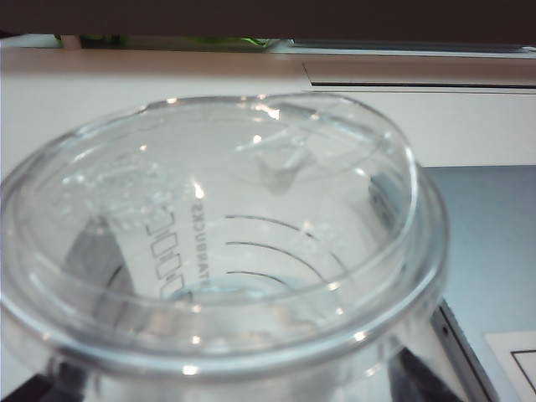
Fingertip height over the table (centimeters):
6.4
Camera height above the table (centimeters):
15.1
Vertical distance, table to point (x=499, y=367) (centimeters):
2.2
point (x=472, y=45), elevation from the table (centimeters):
1.8
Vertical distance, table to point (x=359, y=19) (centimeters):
4.8
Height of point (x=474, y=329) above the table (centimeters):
2.2
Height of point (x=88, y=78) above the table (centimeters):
0.0
